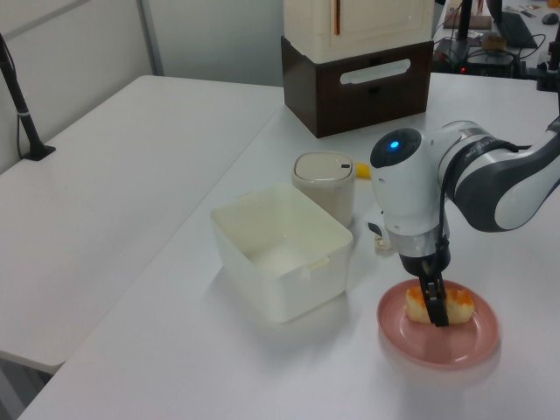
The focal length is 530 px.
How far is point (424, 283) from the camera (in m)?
0.820
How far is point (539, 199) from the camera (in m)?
0.641
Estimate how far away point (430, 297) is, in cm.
80.4
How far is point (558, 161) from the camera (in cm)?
63.1
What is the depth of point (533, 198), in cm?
63.4
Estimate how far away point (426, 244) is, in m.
0.754
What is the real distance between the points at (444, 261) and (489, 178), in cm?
20.0
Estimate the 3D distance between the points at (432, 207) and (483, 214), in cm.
8.9
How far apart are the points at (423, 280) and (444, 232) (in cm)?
9.5
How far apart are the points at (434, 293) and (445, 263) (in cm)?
4.8
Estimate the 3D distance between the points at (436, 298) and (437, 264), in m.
0.052
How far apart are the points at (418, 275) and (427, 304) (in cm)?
4.5
